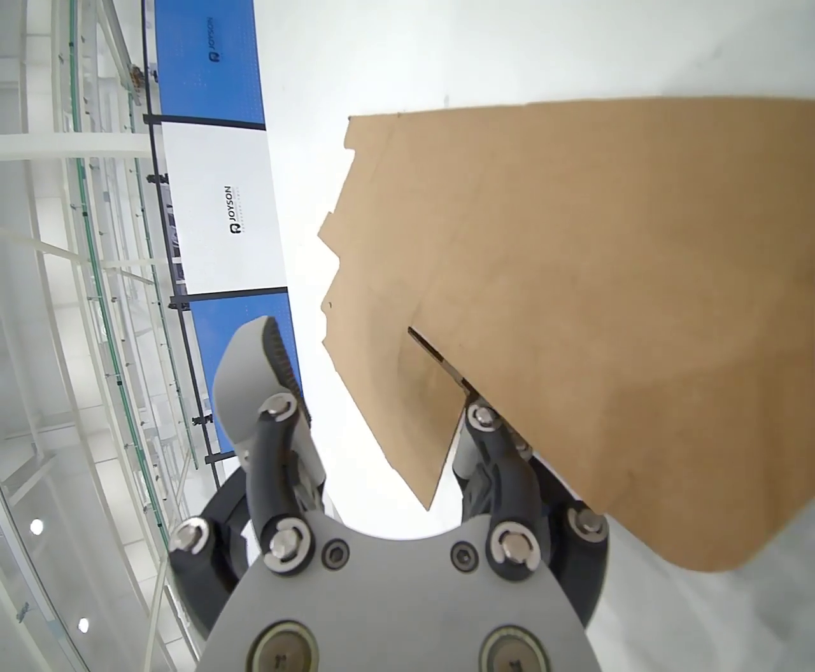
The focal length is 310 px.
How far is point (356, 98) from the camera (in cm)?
18.9
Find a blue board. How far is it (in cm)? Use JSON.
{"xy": [205, 41], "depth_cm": 225.1}
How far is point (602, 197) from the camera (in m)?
0.071
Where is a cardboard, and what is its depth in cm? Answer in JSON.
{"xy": [612, 266], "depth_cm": 7.1}
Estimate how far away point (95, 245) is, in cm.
422.9
